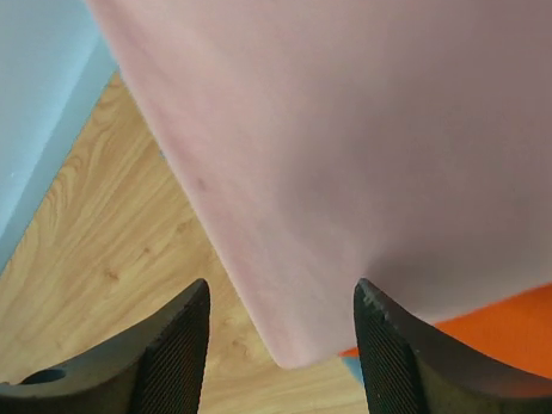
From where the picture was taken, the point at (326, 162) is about 0.174 m away.
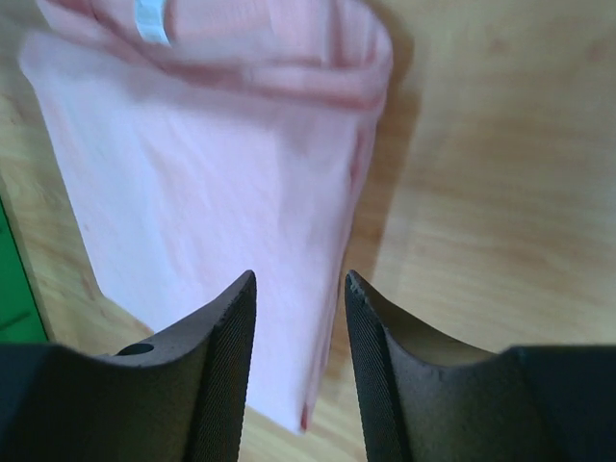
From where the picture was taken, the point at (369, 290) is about 0.121 m away.
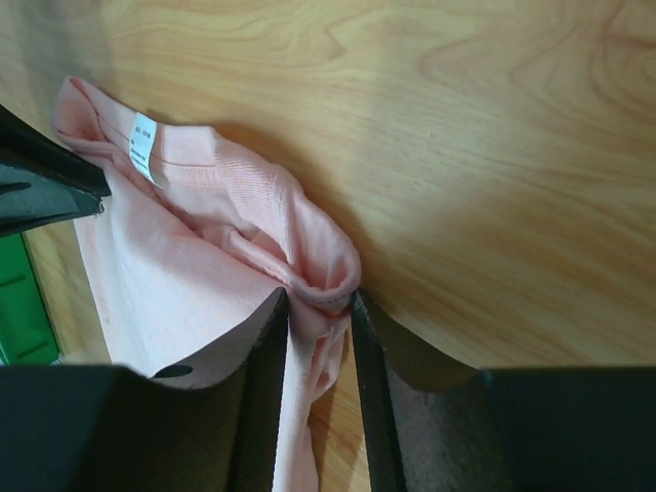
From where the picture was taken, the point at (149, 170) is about 0.201 m away.
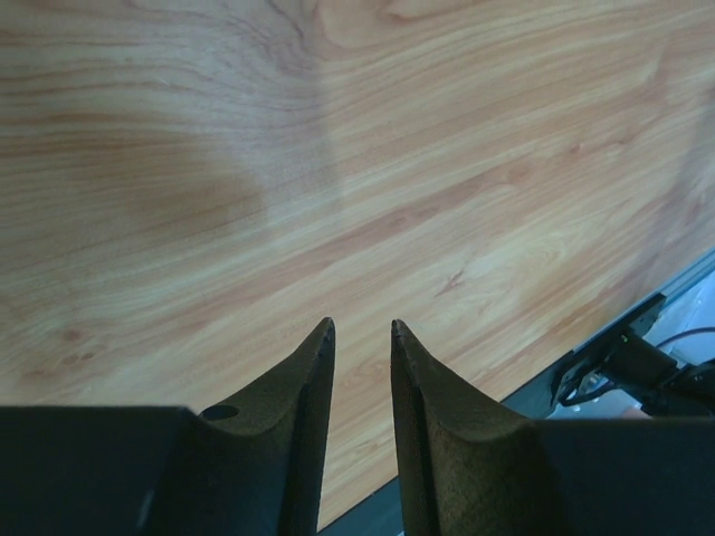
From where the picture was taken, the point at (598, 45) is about 0.226 m away.
